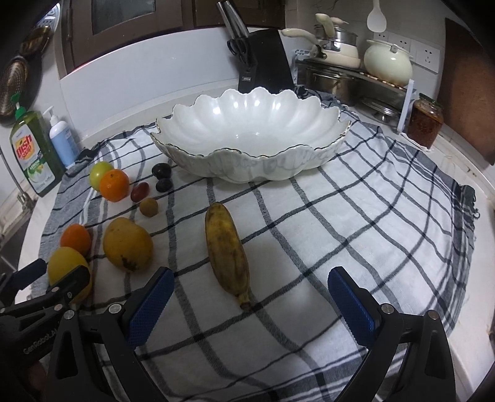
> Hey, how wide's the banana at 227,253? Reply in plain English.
The estimated width of the banana at 227,253 is 2.9 centimetres.
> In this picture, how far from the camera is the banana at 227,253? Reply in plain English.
From the viewpoint of this photo, the banana at 227,253 is 14.7 centimetres away.
